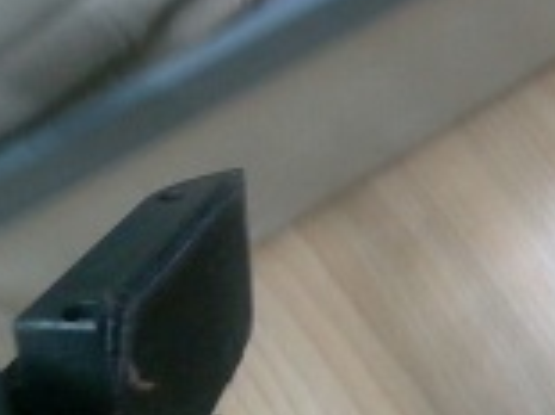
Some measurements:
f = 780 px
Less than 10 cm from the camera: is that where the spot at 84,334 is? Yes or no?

Yes

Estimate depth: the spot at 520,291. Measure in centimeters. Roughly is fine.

20 cm

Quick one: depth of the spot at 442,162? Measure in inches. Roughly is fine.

9 in

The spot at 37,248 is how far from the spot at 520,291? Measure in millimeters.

119 mm

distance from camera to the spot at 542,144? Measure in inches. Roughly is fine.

9 in

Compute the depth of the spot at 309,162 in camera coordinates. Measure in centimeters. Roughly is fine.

21 cm

